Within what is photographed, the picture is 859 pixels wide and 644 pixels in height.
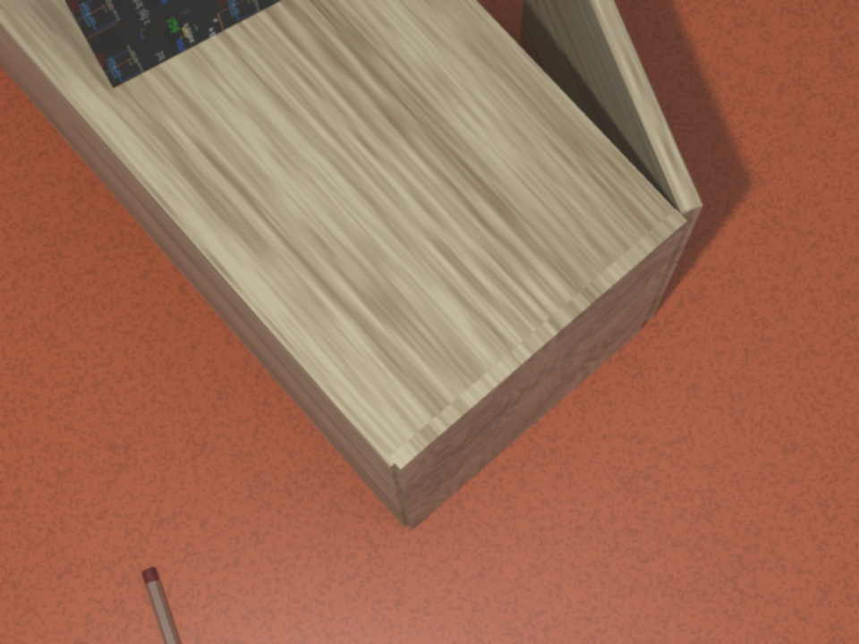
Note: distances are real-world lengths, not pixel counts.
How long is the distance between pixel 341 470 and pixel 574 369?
0.660ft

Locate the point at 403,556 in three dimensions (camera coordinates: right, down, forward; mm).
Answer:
(-19, 172, 1342)

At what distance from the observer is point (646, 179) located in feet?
3.785

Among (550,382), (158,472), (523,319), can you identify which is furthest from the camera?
(158,472)

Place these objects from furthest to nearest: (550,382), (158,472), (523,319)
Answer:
(158,472), (550,382), (523,319)

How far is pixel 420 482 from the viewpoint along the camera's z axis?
3.825 feet

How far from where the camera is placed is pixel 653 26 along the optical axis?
143.5cm

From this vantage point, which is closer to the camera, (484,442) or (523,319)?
(523,319)

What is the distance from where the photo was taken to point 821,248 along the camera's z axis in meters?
1.392

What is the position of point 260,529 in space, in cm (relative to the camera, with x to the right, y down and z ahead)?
(-12.4, 15.2, 134.9)

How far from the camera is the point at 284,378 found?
4.173ft

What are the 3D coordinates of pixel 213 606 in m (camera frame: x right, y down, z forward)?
(-0.158, 0.208, 1.336)

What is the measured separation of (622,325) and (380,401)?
260 mm

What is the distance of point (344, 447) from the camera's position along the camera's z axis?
1.263 metres

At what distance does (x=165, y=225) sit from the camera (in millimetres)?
1179

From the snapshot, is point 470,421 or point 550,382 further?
point 550,382

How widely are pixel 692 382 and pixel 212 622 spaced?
15.60 inches

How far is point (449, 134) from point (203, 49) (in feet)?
0.527

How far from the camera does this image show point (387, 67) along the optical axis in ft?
3.666

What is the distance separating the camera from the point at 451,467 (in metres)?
1.217

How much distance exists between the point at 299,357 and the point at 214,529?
31.4 cm

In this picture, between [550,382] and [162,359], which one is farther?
[162,359]

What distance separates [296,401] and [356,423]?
277 millimetres
